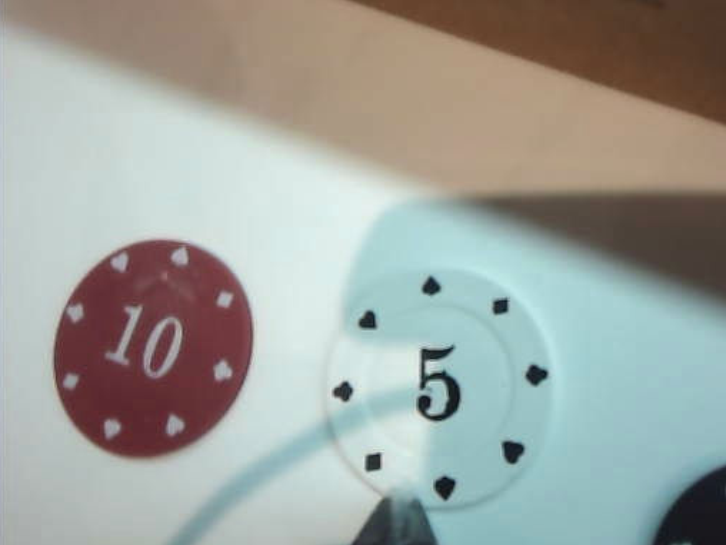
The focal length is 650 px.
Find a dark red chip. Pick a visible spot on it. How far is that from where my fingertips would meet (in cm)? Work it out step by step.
Where the fingertips would meet: at (400, 501), depth ≈ 9.6 cm
Dark red chip: at (153, 349), depth ≈ 11.8 cm
Ahead = object depth - fingertip depth = 11.8 - 9.6 = 2.2 cm
Right of the fingertips ≈ -4.7 cm
Down from the fingertips ≈ -1.9 cm
Total distance = √(ahead² + right² + down²) = √(2.2² + (-4.7)² + (-1.9)²) = 5.5 cm
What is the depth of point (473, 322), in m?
0.11
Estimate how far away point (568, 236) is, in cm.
10.9
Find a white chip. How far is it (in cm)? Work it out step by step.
Location: (439, 386)
Edges: (432, 271), (445, 506)
Span in the image = √((445 - 432)² + (506 - 271)²) = 235 px
Physical span ≈ 3.8 cm
Depth = focal length · physical span / span in the image = 650 · 3.8 / 235 = 10.5 cm
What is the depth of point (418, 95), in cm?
11.9
